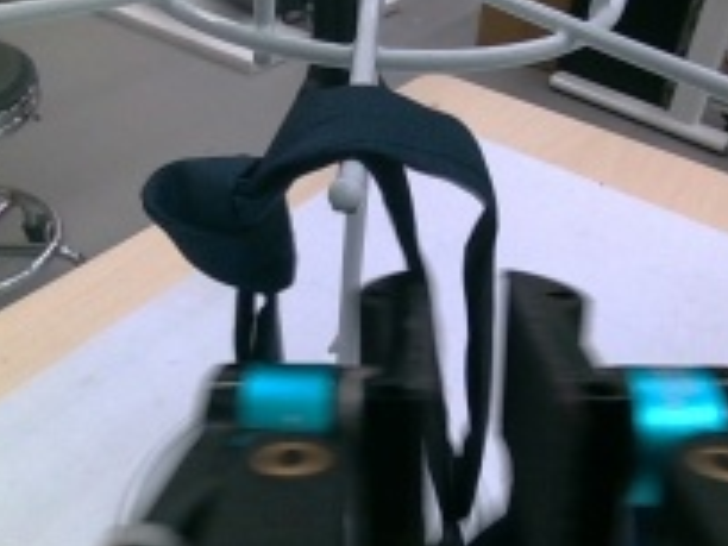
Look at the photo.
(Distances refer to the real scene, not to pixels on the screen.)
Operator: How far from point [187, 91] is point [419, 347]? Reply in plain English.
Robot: Estimated: 198 centimetres.
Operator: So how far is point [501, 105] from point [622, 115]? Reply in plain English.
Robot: 171 centimetres or so.
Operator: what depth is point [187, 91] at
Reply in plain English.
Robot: Approximately 197 centimetres.
